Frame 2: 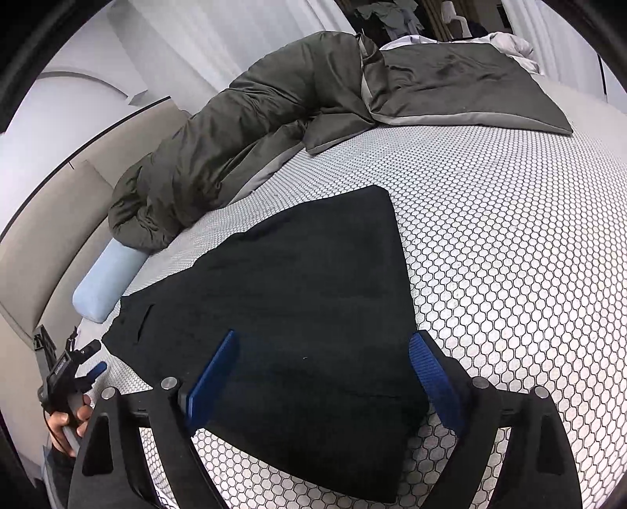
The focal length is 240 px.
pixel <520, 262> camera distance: 162 millimetres
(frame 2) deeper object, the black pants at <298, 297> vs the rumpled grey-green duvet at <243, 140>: the rumpled grey-green duvet
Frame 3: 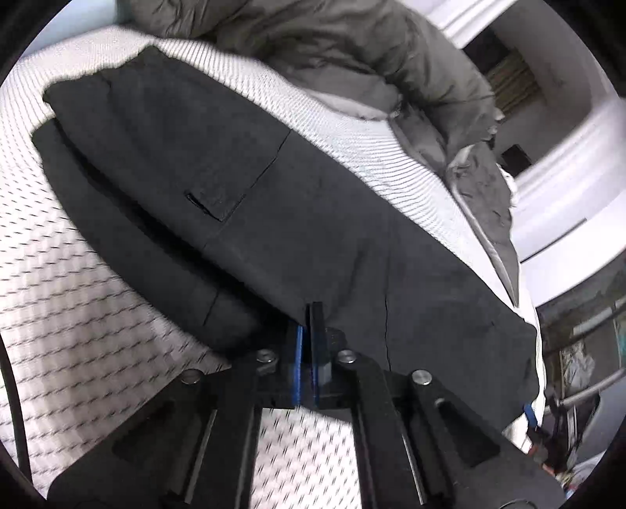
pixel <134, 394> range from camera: 87 millimetres
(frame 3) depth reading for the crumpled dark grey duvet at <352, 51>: 358 millimetres
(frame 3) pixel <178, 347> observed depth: 119 millimetres
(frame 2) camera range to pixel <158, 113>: 1340 millimetres
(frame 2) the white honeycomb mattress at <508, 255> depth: 173 millimetres
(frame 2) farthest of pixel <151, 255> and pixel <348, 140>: pixel <151, 255>
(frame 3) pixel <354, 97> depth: 419 millimetres
